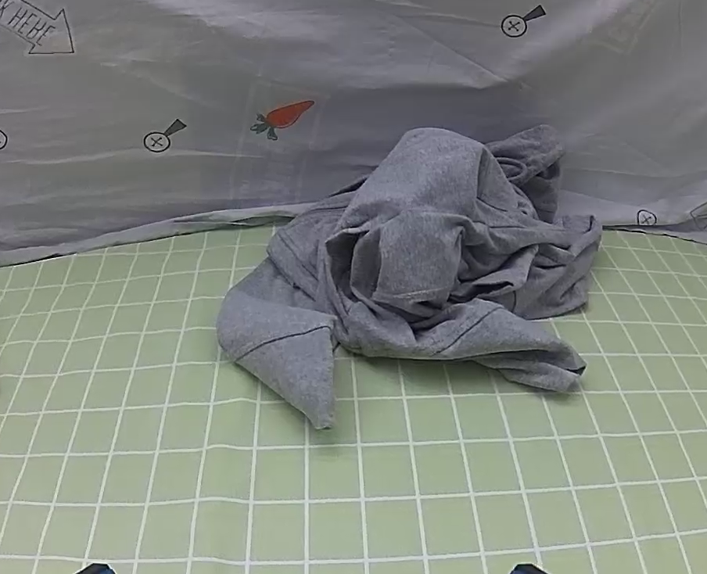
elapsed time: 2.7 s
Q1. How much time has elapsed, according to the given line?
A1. 2.7 seconds

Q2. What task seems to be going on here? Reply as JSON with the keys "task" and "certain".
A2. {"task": "handling a crumpled piece of clothing, perhaps to spread out or fold it", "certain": false}

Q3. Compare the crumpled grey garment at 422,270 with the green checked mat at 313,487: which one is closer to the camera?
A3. The green checked mat.

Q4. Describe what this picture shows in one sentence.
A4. A rumpled grey garment lies in a heap on a green surface with a white grid, in front of a hanging pale sheet printed with a carrot and other small drawings.

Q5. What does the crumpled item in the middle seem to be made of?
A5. It seems to be made of soft, knitted fabric.

